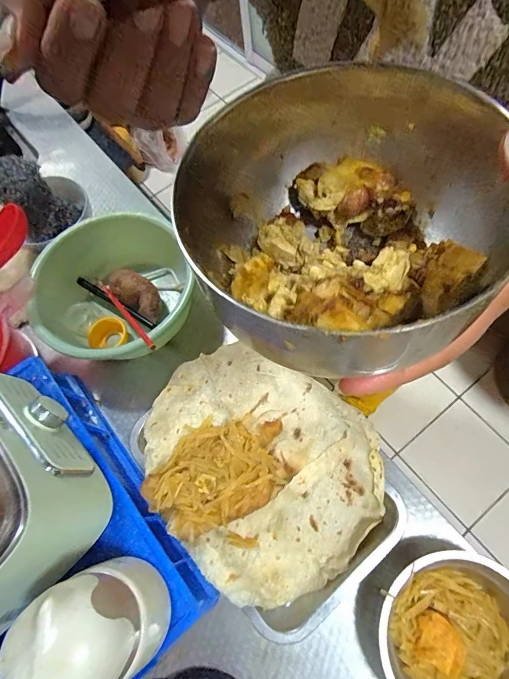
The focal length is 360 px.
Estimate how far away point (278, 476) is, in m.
0.41
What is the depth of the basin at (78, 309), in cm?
51.6
